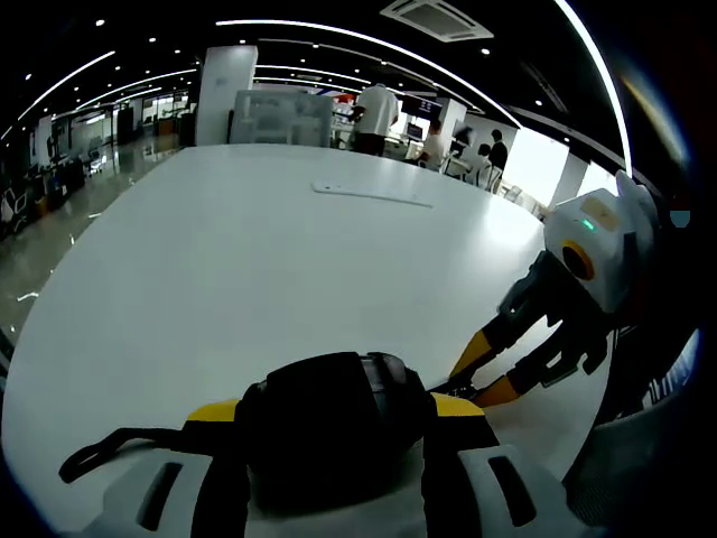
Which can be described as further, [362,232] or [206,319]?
[362,232]

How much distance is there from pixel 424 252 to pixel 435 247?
0.128 ft

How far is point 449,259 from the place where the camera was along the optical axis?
0.358 m

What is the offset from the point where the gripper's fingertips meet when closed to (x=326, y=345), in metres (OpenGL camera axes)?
(-0.023, 0.004, -0.083)

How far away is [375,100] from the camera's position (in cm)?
199.3

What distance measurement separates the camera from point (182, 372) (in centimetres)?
14.4

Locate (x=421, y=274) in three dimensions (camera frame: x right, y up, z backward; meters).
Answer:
(0.098, 0.011, -0.309)

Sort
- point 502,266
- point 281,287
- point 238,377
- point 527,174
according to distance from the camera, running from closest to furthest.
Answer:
point 238,377
point 281,287
point 502,266
point 527,174

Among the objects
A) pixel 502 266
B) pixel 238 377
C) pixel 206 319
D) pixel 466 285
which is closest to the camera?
pixel 238 377

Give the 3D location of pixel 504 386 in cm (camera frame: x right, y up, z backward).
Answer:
(12.3, -8.2, -14.4)

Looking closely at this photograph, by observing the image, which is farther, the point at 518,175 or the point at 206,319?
the point at 518,175

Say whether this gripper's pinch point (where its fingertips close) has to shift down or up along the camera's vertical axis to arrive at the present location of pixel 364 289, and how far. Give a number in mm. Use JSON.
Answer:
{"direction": "up", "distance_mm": 50}

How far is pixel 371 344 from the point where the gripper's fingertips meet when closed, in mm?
94

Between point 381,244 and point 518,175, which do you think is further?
point 518,175

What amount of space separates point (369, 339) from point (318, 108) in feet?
3.991

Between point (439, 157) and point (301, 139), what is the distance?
13.971 ft

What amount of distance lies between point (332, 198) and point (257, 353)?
35.9cm

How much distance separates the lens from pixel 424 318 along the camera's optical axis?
0.804ft

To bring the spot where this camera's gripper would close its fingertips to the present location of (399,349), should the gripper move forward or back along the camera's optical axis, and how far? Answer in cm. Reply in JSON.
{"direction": "forward", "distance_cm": 9.4}

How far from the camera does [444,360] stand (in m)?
0.206

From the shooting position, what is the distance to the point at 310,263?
28.0cm

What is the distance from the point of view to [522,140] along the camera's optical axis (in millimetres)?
4089

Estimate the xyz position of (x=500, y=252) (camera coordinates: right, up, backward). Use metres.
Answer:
(0.329, 0.065, -0.438)

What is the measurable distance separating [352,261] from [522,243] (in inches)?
22.01

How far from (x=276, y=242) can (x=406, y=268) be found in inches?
6.97

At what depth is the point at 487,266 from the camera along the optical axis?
14.74 inches

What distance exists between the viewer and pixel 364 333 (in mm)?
216
